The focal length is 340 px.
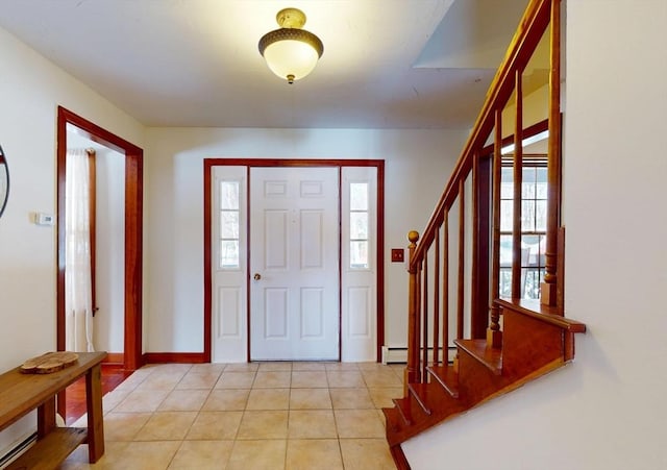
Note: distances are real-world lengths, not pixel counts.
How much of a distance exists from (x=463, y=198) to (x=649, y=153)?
0.83 m

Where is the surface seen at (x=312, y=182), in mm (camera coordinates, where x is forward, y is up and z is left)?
(3375, 524, 215)

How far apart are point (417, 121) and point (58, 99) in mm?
2747

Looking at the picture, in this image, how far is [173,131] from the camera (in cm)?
331

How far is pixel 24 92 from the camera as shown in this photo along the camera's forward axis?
188 cm

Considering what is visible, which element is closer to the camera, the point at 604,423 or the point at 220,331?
the point at 604,423

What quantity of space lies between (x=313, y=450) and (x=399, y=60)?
7.89 ft

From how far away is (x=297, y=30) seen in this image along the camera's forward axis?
1.56 meters

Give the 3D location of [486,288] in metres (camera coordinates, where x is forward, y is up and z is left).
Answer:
(3.08, -0.49, -1.40)

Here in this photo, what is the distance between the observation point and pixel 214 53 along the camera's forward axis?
1.94 m

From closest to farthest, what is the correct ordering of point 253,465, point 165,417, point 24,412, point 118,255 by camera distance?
point 24,412 → point 253,465 → point 165,417 → point 118,255

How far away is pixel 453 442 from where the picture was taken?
52.8 inches

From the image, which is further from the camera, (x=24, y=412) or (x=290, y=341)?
(x=290, y=341)

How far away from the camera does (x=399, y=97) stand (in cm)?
260

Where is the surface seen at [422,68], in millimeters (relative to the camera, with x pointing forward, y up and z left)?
(2145, 1065, -569)

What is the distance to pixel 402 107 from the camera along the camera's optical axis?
9.24 feet

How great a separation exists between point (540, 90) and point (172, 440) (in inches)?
136

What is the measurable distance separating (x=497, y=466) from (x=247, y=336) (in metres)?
2.70

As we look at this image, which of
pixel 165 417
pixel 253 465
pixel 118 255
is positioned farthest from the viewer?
pixel 118 255

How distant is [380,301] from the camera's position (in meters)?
3.38

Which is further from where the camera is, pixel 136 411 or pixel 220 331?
pixel 220 331

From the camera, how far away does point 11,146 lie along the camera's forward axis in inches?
71.1

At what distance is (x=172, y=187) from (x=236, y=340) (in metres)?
1.64
